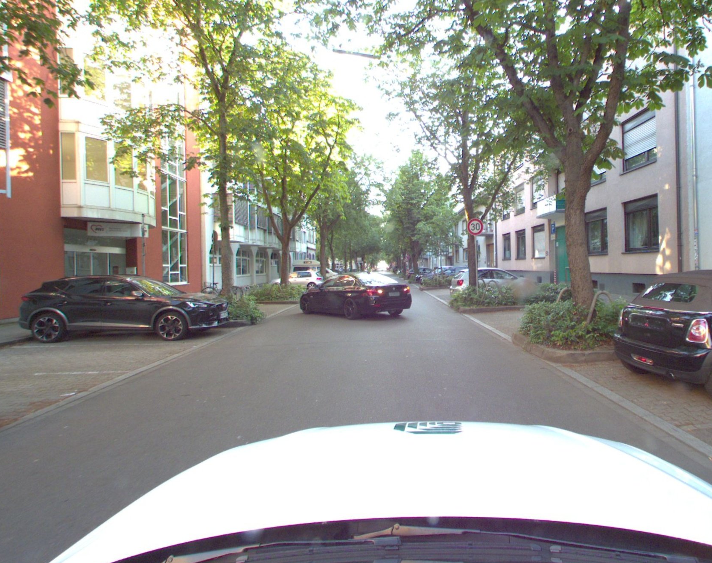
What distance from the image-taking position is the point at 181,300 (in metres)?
10.9

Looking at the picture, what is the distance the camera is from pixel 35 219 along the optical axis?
1472 centimetres

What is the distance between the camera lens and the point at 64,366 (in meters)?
8.23

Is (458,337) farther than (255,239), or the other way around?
(255,239)

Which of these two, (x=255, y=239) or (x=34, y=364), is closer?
(x=34, y=364)

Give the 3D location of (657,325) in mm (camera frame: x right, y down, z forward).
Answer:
(3587, 524, 4417)

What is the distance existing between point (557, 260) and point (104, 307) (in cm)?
2001

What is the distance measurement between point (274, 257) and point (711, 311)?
40976 millimetres

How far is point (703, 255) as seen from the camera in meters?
10.4

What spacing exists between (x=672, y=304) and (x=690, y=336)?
576 millimetres

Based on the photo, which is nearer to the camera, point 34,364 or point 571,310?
point 571,310

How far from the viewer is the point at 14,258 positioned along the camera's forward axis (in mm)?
13964

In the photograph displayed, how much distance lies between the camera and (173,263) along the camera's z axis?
23.8 meters

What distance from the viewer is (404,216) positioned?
130 ft

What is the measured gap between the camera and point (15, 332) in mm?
12051

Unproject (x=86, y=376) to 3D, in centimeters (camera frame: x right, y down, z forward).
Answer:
(-405, 144, 726)

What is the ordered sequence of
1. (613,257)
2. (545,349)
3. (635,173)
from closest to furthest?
(545,349)
(635,173)
(613,257)

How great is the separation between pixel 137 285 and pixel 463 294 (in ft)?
31.7

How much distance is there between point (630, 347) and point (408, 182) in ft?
118

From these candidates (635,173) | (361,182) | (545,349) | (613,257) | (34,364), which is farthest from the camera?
(361,182)

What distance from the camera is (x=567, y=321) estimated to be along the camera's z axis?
6558 mm

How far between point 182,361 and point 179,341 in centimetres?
272

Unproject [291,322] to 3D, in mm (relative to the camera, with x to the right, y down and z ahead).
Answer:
(-1784, 1199, 12925)
